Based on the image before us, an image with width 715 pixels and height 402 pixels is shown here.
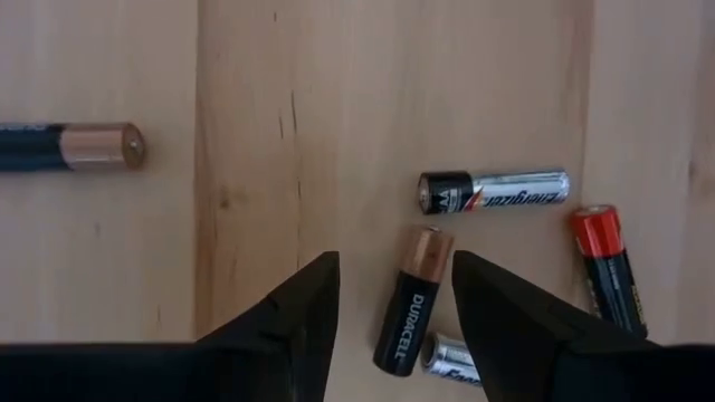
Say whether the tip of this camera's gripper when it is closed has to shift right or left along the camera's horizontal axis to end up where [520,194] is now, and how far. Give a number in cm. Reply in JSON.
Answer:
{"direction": "right", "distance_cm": 4.3}

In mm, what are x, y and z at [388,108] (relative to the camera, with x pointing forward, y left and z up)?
(123, -10, 33)

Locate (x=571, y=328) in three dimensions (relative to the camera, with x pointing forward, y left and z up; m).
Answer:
(0.061, -0.036, -0.021)

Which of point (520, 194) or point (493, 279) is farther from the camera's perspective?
point (520, 194)

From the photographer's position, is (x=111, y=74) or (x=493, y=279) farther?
(x=111, y=74)

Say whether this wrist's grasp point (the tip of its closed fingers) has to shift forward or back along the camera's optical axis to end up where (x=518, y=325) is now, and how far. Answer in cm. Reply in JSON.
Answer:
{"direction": "back", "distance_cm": 4.1}

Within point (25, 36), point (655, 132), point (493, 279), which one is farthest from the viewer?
point (655, 132)

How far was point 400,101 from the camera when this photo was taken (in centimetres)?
12.4

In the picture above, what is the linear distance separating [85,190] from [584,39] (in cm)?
17.9

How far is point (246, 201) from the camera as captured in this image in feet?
0.389

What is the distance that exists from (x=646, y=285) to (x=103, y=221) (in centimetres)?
19.7

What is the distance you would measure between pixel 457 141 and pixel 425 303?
0.057m

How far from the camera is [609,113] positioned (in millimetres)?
135

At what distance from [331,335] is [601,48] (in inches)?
5.49

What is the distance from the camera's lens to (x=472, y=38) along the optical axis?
0.414 feet

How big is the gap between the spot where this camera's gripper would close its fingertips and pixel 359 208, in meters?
0.025

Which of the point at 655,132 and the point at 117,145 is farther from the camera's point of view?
the point at 655,132

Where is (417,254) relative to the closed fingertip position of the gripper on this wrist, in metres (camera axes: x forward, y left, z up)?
(0.008, -0.008, 0.003)

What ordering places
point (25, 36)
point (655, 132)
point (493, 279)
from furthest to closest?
1. point (655, 132)
2. point (25, 36)
3. point (493, 279)

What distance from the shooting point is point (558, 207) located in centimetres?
13.4

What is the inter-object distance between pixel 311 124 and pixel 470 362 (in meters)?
0.096

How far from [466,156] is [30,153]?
5.17 inches

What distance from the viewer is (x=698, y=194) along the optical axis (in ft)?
0.465

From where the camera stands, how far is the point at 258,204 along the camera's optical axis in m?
0.119

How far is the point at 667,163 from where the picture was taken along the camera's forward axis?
13.9 centimetres

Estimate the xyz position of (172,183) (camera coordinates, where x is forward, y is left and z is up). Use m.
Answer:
(0.115, 0.060, 0.007)

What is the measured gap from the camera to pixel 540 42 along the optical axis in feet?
0.425
